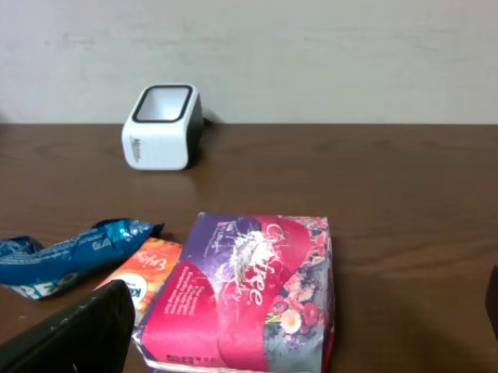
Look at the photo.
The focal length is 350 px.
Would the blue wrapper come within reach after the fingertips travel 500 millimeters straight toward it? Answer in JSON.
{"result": true}
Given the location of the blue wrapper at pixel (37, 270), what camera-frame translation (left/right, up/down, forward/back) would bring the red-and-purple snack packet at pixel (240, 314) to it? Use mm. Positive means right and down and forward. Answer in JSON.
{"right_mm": -169, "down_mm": -12, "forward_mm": 55}
